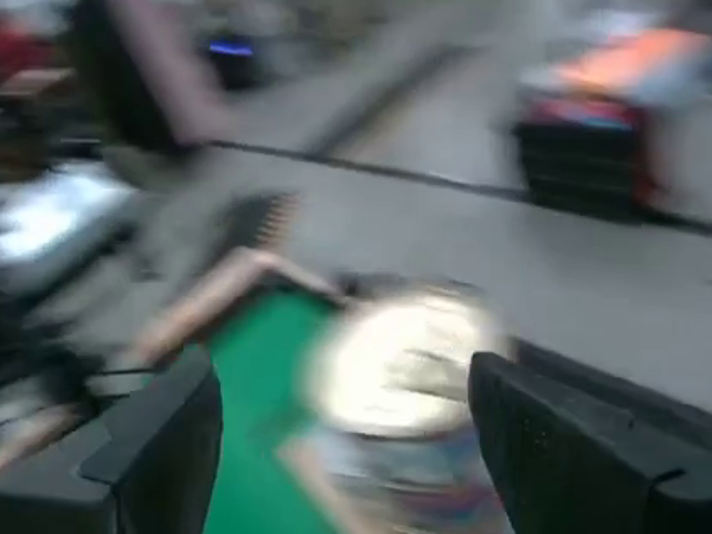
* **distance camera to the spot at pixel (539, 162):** 81.5 inches
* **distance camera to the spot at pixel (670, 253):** 70.8 inches
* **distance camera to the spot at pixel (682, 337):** 61.3 inches
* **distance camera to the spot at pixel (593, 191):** 78.3 inches
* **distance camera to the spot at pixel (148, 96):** 125.0 inches
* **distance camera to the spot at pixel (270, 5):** 148.2 inches
